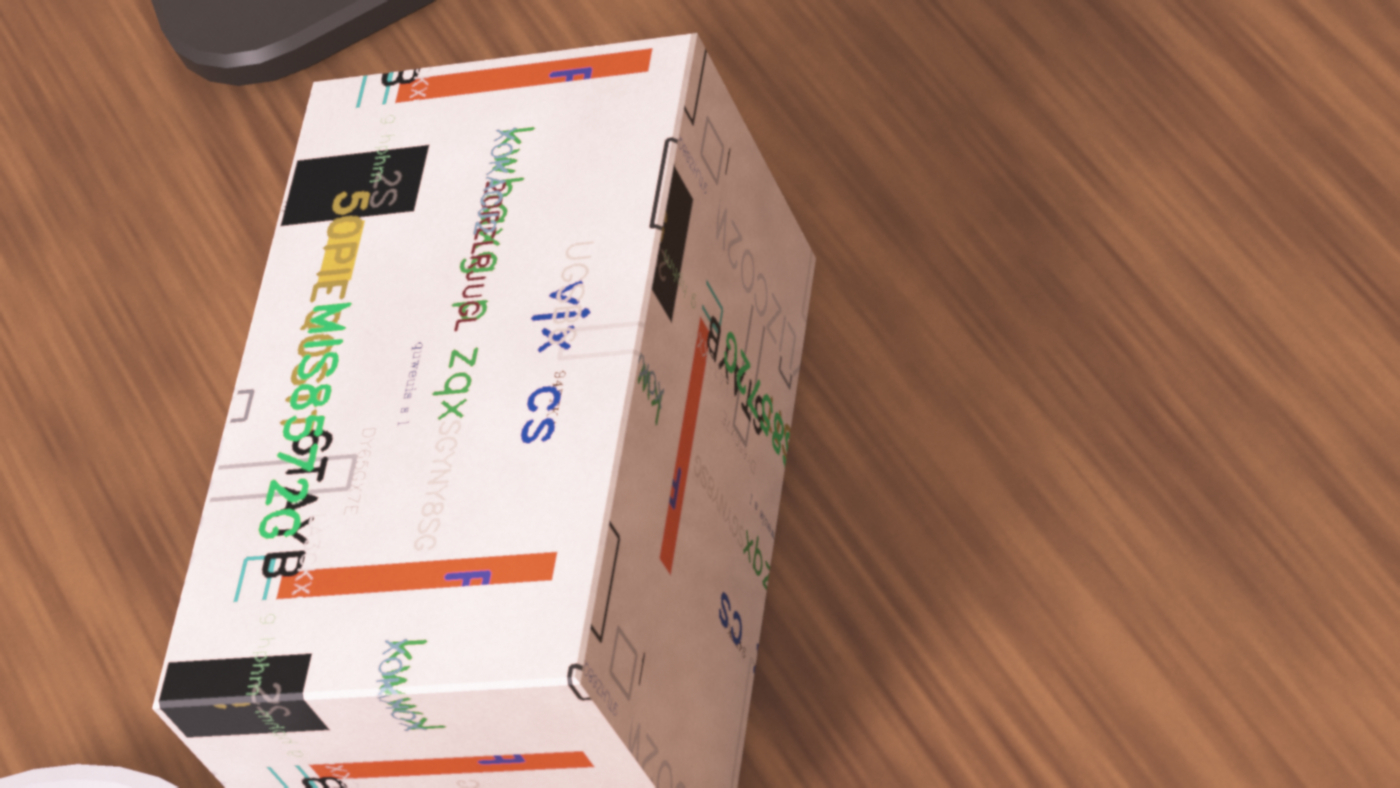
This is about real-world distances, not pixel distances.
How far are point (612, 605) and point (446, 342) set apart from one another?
0.201 feet

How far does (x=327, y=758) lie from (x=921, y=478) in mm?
121

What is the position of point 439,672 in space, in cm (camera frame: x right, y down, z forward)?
(-4.0, 4.3, 53.8)

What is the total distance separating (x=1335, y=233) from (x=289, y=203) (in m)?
0.185

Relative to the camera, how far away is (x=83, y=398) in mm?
696

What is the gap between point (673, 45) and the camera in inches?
23.57

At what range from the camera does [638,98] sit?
59.4 centimetres

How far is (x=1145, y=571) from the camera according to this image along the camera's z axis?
0.585m

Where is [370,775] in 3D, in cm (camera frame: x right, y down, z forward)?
(-5.4, 6.2, 56.3)

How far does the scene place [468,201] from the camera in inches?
23.39

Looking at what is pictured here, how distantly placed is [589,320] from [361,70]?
0.565ft

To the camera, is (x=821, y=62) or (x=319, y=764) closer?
(x=319, y=764)

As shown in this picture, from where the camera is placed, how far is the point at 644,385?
0.563m

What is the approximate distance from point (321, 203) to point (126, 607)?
0.101 metres

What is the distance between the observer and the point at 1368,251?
607 millimetres

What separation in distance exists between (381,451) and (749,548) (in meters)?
0.072

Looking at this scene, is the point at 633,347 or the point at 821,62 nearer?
the point at 633,347

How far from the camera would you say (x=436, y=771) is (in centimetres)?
55.9

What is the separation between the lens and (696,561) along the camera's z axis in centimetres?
57.8

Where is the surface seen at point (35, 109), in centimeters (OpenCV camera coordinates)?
(-14.4, -6.2, 75.2)
